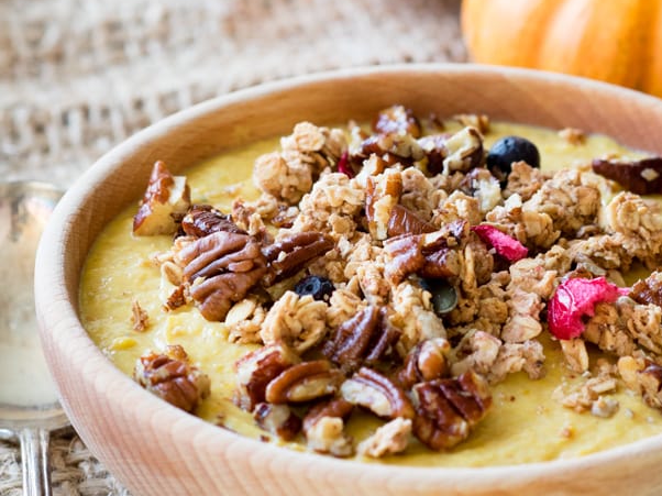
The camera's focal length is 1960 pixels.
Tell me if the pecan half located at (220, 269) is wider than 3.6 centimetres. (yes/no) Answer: No.
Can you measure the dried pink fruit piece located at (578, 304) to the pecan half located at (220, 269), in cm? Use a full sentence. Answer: A straight line from the dried pink fruit piece located at (578, 304) to the pecan half located at (220, 269) would be 7.1 centimetres long.
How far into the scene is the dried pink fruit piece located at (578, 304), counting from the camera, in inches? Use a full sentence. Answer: The camera is separated from the dried pink fruit piece located at (578, 304) by 14.9 inches.
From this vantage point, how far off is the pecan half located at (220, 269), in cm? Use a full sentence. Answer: Seen from the camera, the pecan half located at (220, 269) lies at a depth of 38.8 centimetres.
